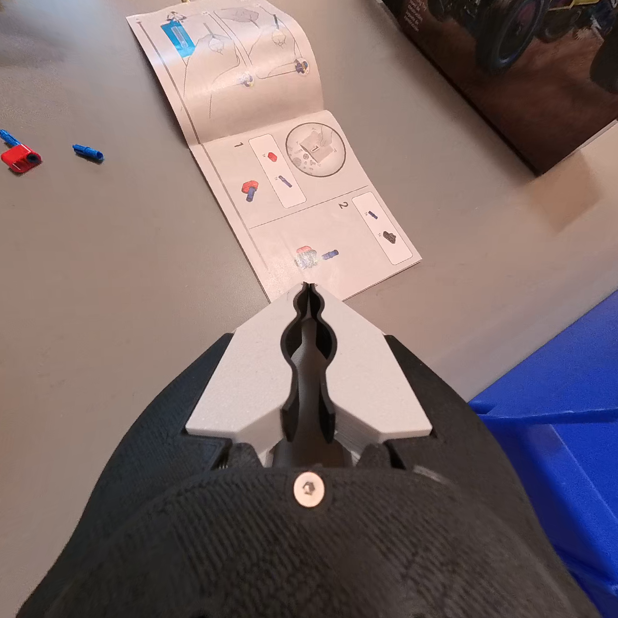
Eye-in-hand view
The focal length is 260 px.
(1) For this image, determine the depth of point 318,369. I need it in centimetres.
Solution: 14.4 centimetres
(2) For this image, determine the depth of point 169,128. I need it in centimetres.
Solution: 17.1 centimetres
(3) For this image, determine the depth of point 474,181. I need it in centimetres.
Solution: 20.3 centimetres
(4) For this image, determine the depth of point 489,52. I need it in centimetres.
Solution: 19.7 centimetres
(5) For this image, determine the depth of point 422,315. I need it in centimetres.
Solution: 16.4 centimetres
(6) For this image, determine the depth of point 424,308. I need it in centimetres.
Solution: 16.5 centimetres
